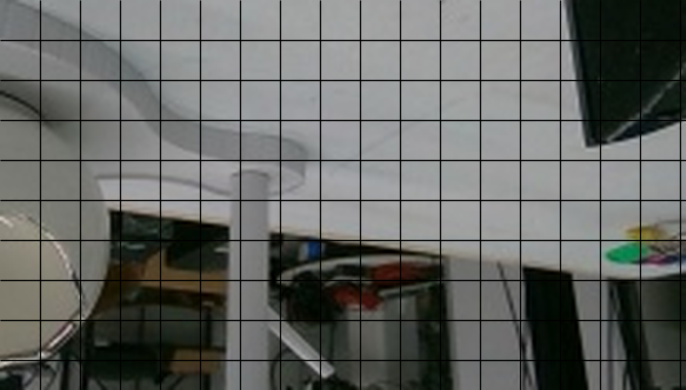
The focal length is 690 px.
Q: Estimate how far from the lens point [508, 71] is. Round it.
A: Close to 28 cm.
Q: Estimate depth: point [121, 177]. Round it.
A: Point [121, 177] sits about 36 cm away.
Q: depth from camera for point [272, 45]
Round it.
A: 26 cm from the camera.
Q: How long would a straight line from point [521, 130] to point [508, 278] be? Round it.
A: It's about 231 cm.
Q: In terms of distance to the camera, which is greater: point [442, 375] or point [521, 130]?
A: Point [442, 375] is the farther one.
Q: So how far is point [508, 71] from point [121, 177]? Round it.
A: 20 cm
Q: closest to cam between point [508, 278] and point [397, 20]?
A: Closer: point [397, 20]
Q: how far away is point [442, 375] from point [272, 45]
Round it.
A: Close to 292 cm.
